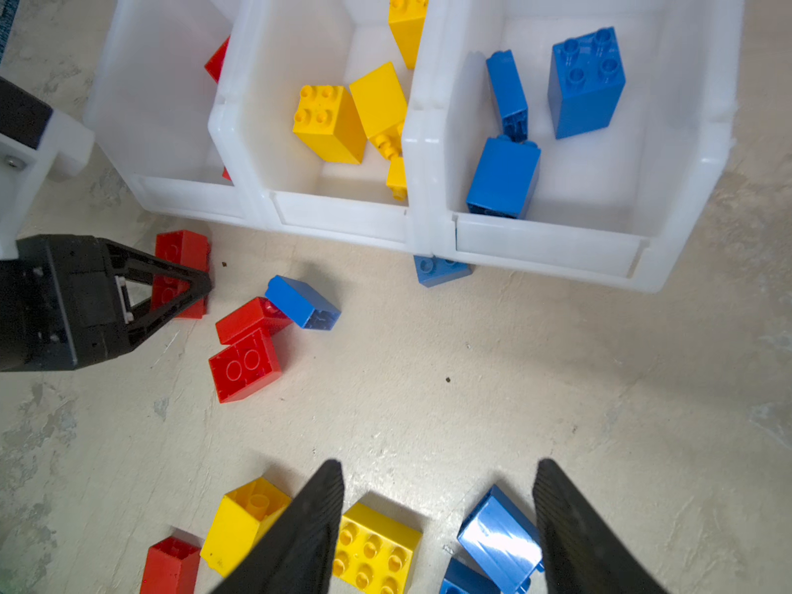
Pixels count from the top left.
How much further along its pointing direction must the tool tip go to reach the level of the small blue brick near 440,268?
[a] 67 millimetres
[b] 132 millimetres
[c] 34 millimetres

[b] 132 millimetres

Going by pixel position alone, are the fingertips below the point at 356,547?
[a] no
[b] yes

[a] no

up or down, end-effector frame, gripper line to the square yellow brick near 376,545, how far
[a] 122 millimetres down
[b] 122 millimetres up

[a] 122 millimetres down

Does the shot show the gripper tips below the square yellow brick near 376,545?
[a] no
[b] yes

[a] no

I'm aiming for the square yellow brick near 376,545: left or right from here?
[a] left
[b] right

[a] left

